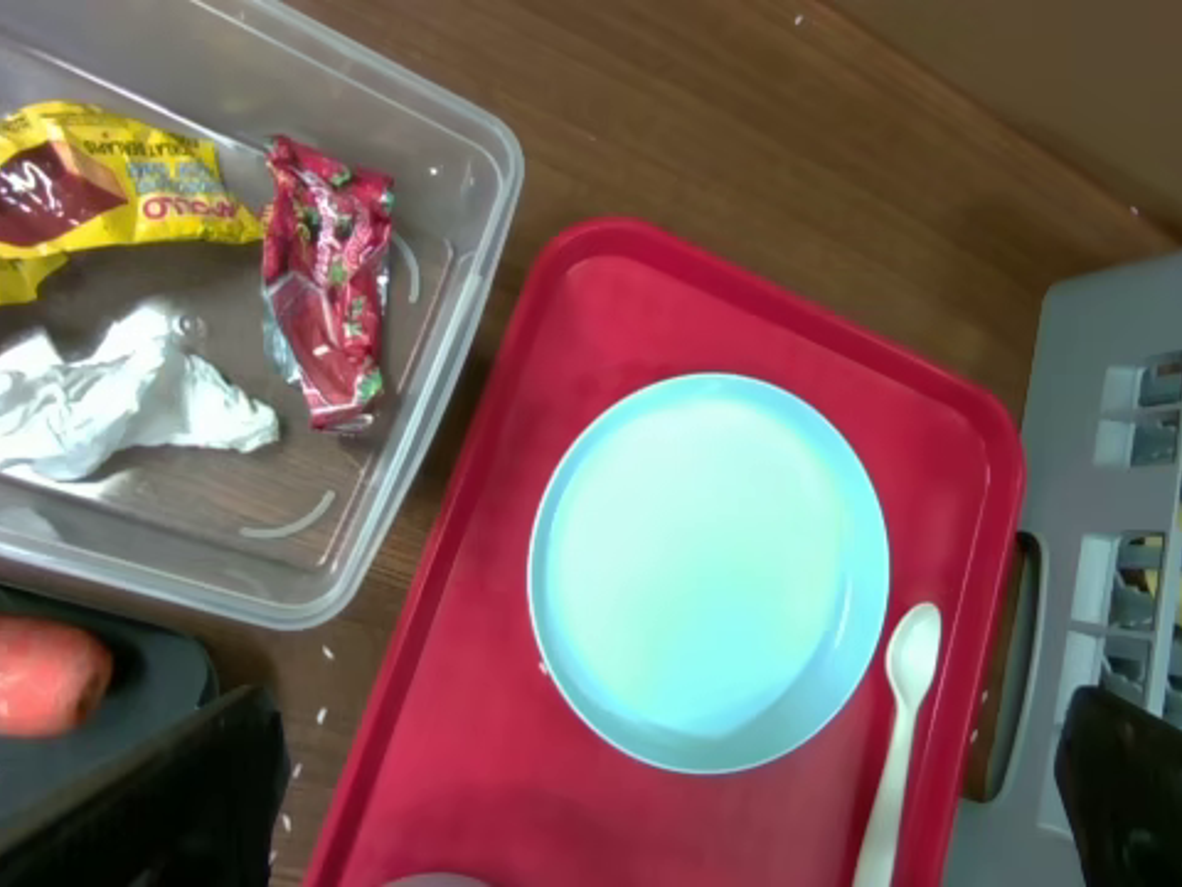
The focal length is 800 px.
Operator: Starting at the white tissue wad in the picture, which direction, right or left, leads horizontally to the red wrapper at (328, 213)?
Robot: Right.
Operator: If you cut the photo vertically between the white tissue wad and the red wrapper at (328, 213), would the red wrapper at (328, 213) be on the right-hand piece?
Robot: Yes.
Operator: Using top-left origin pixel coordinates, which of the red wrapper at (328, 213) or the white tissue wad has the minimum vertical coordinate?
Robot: The red wrapper.
